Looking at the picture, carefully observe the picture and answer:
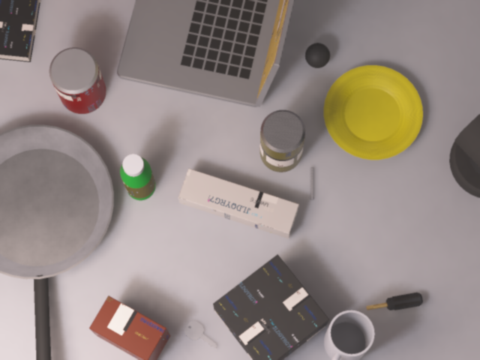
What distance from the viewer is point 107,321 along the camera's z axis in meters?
1.736

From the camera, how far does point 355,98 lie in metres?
1.909

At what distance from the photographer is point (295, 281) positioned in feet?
5.794

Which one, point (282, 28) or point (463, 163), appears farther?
point (463, 163)

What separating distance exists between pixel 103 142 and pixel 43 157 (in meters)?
0.096

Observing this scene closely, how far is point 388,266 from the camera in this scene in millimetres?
1847

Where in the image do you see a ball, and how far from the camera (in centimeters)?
(317, 55), 189.1 centimeters

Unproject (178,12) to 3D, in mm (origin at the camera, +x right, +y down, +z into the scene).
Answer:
(-98, -268, 1939)

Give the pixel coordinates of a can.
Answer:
(282, 140)

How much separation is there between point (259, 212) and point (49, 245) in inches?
12.84

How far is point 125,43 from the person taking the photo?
75.84 inches

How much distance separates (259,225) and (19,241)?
1.211 feet

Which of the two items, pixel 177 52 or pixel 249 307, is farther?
pixel 177 52

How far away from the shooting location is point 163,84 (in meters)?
1.909

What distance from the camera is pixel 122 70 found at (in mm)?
1916

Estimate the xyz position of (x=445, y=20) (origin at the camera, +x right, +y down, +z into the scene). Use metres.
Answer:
(0.330, -0.256, 1.944)

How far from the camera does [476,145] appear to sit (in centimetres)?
176.1

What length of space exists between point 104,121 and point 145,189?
0.154m
